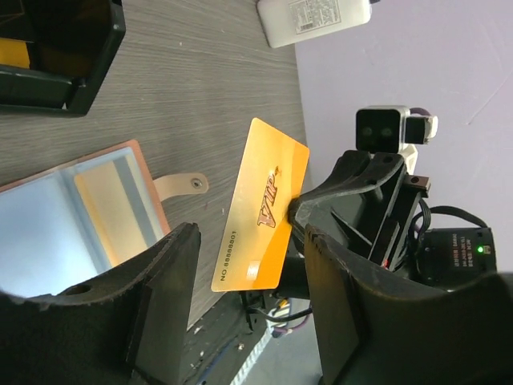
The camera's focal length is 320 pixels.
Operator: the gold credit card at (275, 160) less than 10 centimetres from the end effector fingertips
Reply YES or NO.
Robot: YES.
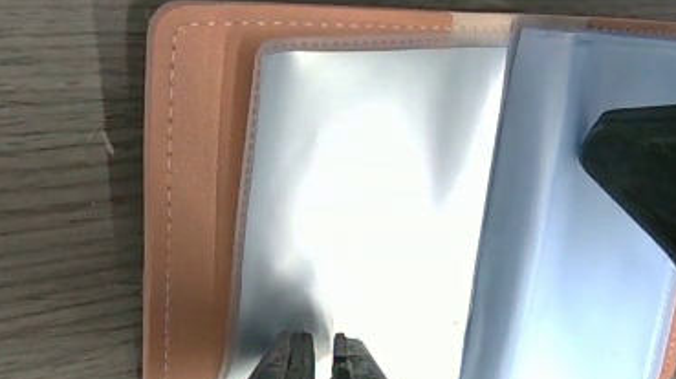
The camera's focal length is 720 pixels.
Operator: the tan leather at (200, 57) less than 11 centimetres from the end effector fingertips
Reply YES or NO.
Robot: YES.
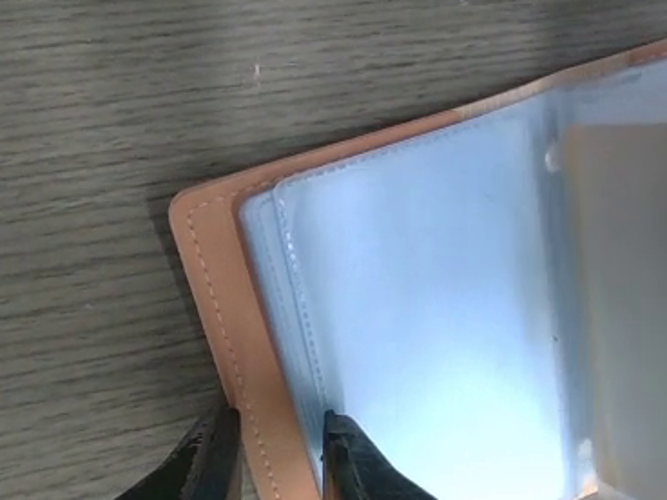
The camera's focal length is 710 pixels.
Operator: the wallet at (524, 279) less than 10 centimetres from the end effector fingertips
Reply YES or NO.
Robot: YES.
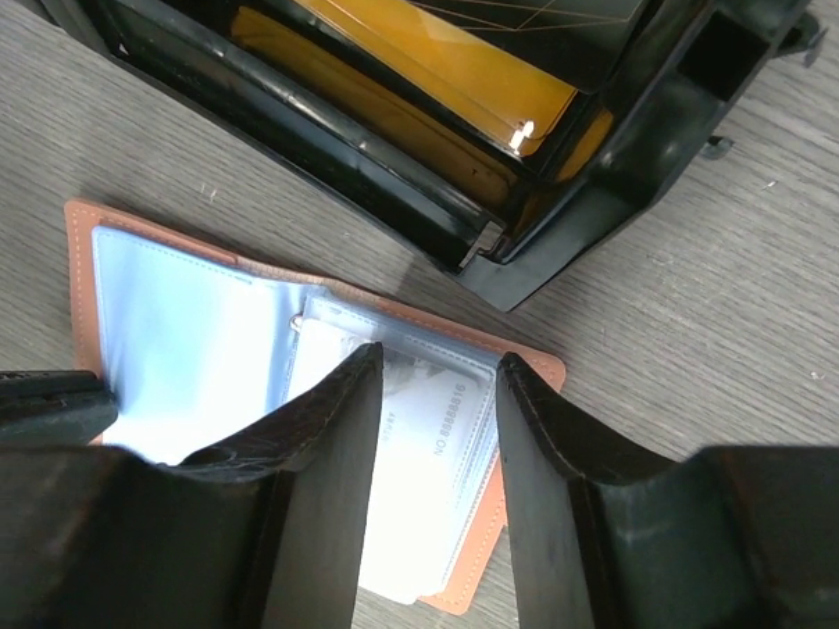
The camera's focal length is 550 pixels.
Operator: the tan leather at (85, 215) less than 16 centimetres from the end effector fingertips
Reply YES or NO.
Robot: YES.
